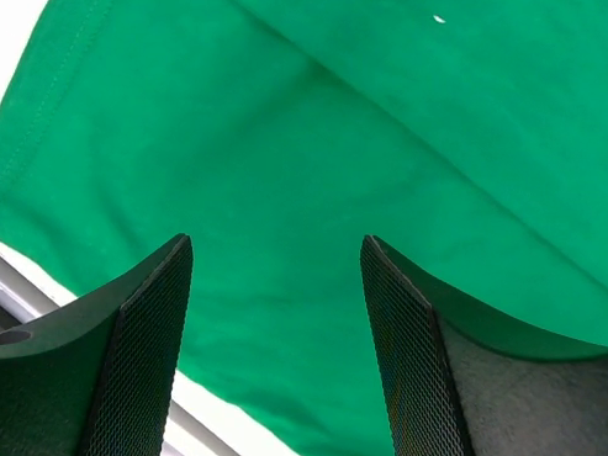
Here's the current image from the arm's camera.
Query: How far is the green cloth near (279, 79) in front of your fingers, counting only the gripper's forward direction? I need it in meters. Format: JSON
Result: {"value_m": 0.087}
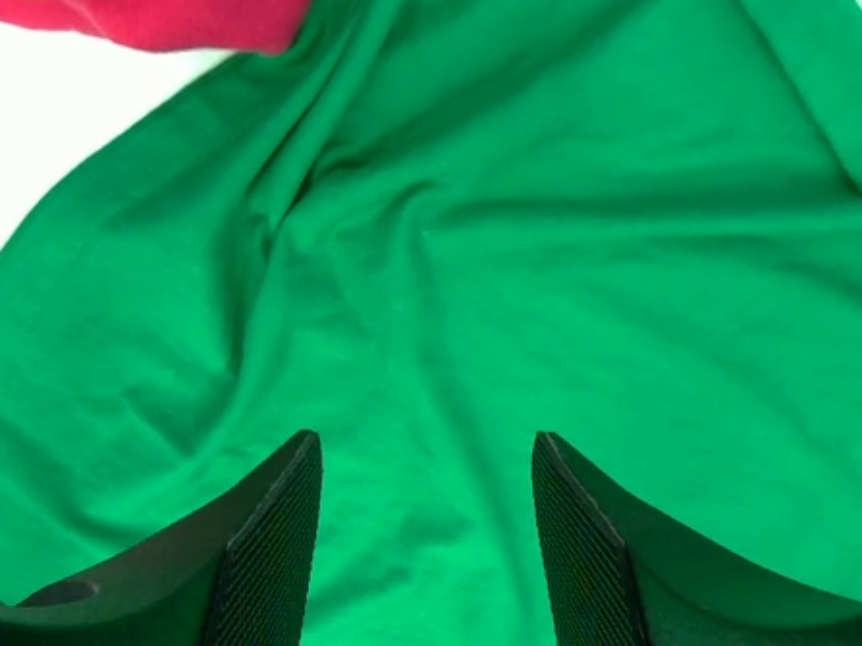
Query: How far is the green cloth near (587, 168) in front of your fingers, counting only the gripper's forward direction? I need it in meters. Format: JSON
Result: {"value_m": 0.150}
